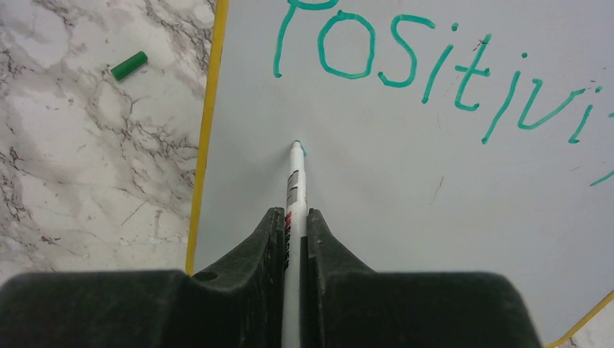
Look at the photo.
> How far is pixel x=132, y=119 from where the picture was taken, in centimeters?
31.8 cm
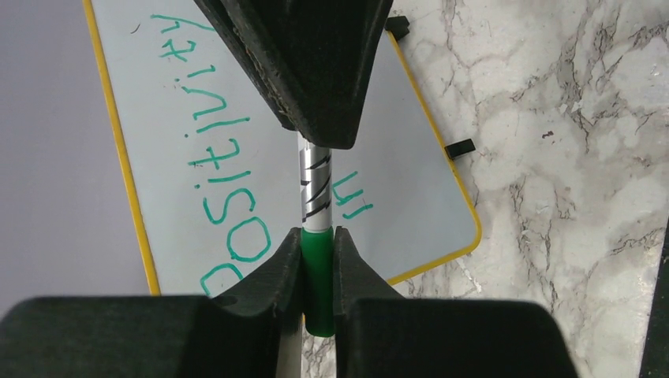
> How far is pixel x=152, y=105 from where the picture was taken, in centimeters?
26.7 cm
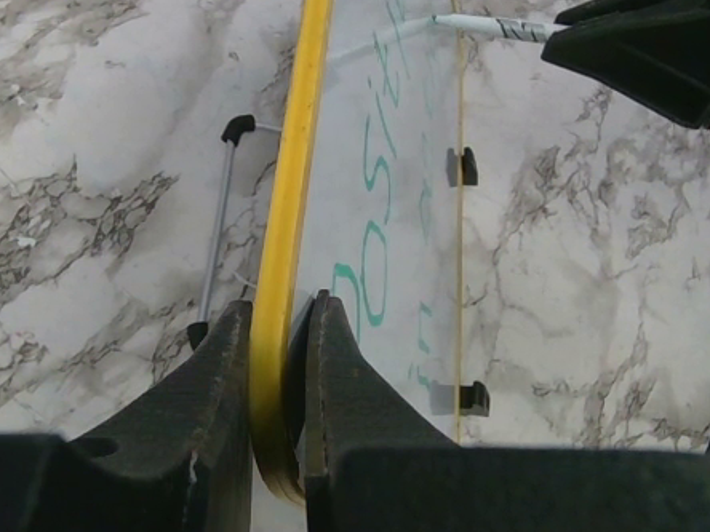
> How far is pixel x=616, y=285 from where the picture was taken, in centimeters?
51.7 cm
